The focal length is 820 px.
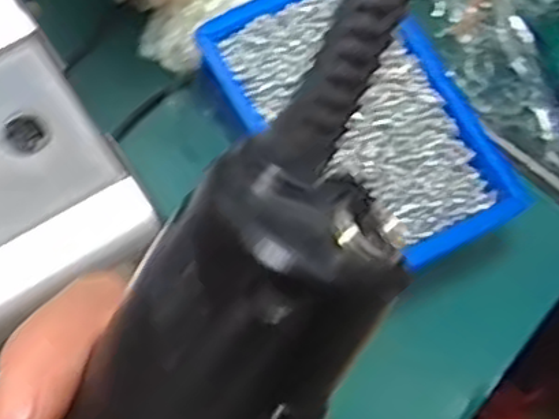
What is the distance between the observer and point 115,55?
16.63 inches

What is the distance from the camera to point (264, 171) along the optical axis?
0.134 metres

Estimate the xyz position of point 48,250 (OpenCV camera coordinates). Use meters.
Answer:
(-0.074, 0.013, 0.254)

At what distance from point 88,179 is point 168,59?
0.175 m

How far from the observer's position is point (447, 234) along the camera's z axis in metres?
0.407

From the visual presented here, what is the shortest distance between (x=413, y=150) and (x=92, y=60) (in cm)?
16.4

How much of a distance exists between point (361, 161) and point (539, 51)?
137mm

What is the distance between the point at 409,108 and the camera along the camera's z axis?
40.8 cm

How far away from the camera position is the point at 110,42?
0.422 m

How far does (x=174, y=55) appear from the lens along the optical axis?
0.421 metres

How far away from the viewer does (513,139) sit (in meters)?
0.482

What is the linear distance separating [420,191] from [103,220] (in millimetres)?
188

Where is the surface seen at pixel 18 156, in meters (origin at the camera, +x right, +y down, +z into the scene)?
(-0.084, -0.018, 0.255)

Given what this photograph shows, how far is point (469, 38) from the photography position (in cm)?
48.9

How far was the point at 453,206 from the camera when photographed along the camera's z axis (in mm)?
411

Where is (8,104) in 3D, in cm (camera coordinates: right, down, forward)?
(-8.8, -3.5, 25.7)
